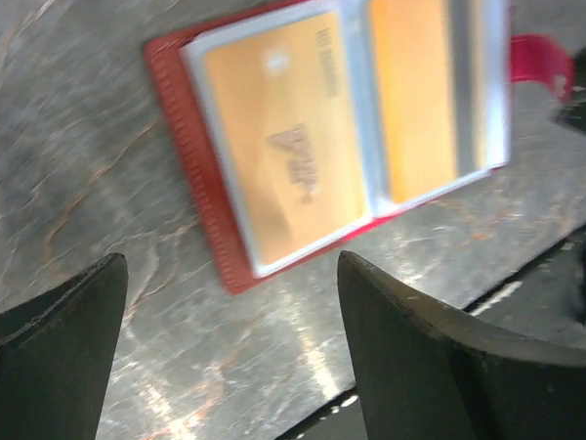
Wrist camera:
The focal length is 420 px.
The wallet lies at roughly 15.8 cm from the camera.
The real-world length of the tan-orange card at (276, 74) comes to approximately 8.4 cm.
